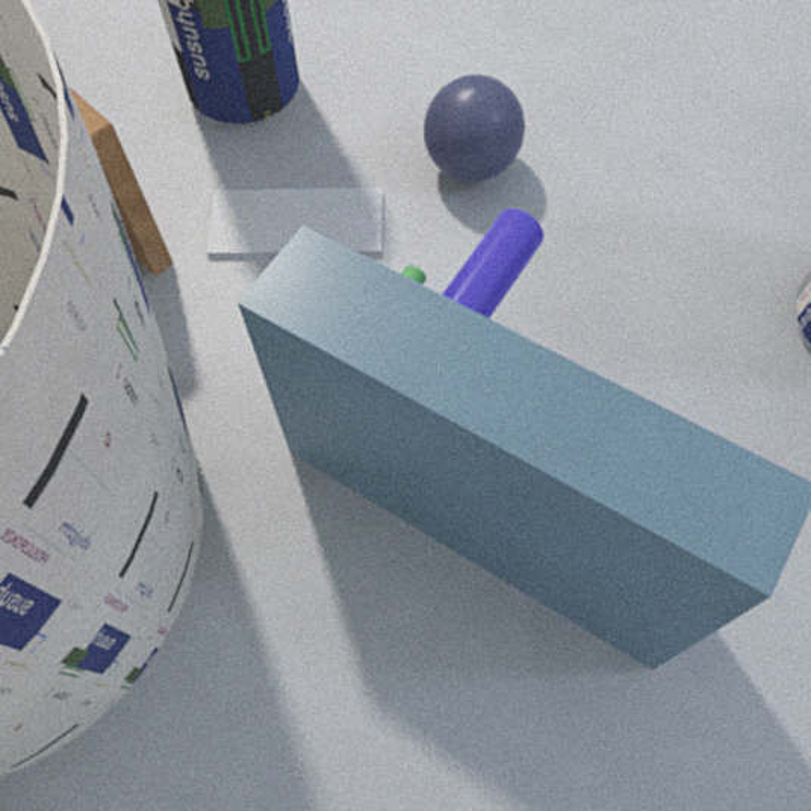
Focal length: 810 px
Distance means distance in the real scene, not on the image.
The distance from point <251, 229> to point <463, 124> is 98 millimetres.
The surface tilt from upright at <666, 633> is 0 deg.
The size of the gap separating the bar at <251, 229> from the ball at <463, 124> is 24 millimetres.
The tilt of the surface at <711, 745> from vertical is 90 deg.
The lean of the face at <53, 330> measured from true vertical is 2 deg.
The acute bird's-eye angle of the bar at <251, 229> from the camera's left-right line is 0 deg.
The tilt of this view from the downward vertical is 27 deg.
